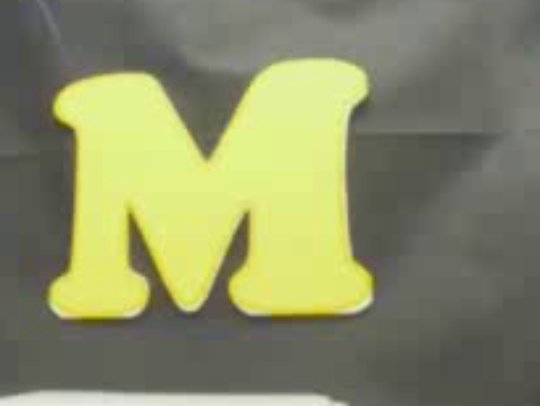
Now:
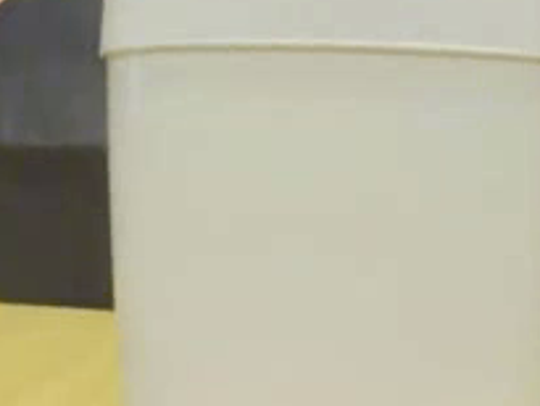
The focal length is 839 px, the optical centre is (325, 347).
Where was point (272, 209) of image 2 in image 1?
out of view
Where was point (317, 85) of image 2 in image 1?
out of view
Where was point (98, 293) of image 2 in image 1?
out of view
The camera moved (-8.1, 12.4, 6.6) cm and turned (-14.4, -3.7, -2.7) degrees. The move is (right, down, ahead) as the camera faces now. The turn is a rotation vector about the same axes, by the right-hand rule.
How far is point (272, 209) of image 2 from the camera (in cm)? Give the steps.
In image 1: out of view, so can't triangulate
Depth by eye ~ 31.0 cm
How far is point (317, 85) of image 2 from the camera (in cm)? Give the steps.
In image 1: out of view, so can't triangulate
Depth by eye ~ 29.2 cm
